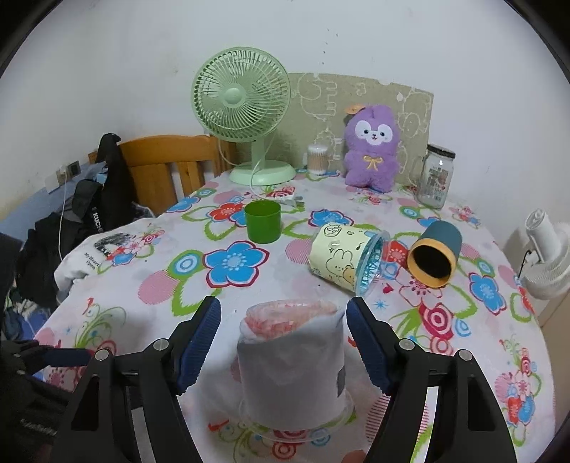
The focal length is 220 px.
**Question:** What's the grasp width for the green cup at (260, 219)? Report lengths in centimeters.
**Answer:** 4.7 centimetres

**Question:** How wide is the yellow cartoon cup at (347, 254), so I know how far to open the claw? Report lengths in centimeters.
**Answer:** 6.2 centimetres

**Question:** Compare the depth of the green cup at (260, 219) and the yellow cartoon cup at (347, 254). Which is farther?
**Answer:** the green cup

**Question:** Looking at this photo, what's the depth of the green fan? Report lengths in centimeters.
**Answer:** 33.8 centimetres

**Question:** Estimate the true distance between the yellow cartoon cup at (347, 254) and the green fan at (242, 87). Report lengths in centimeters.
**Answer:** 36.6 centimetres

